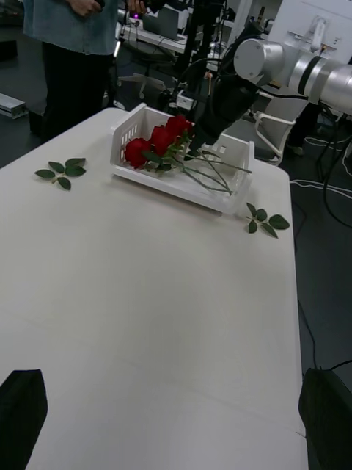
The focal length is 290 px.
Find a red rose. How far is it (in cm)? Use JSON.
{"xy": [133, 150], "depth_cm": 75.0}
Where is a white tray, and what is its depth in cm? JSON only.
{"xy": [142, 120], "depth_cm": 87.4}
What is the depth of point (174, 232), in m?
0.656
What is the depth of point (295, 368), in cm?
47.9
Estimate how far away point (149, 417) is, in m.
0.374
